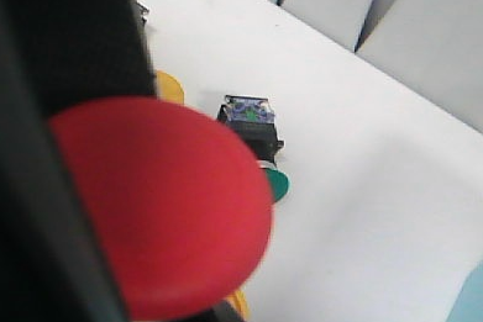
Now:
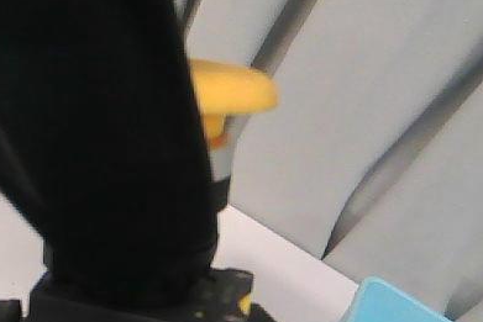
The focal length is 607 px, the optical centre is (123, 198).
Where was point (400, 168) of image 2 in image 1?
out of view
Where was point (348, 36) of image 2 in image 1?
out of view
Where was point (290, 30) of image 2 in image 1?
out of view
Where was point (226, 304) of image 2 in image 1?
moved
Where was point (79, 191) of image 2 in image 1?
moved
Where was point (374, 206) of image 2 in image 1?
out of view
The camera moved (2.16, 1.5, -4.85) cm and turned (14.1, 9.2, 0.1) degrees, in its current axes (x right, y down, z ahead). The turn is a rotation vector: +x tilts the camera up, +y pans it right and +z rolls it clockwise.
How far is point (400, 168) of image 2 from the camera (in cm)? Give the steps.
In image 1: out of view, so can't triangulate
Depth ≈ 50.9 cm
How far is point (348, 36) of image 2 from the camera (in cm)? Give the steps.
In image 1: out of view, so can't triangulate
Depth ≈ 45.4 cm
